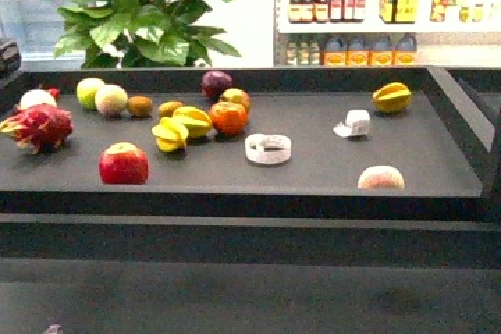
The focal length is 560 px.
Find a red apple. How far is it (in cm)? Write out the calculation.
Pixel: (123, 163)
Opposite edges: (99, 163), (148, 163)
Apparent size = 148 - 99 = 49 px
True size: about 9.3 cm
Distance from the camera = focal length * true size / apparent size = 560 * 9.3 / 49 = 106.3 cm
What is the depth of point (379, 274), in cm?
82.3
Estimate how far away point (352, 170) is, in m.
1.14
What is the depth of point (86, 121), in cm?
141.9
